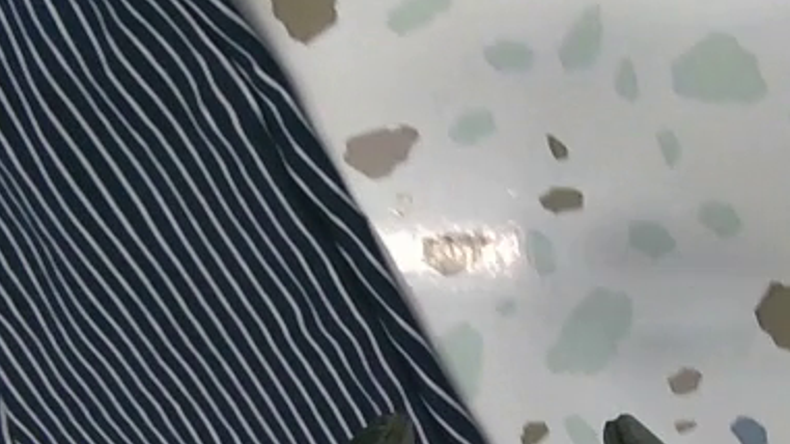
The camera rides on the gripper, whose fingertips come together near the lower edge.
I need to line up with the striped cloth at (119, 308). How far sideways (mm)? Left: 116 mm
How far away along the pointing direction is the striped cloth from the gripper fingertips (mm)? Approx. 78 mm
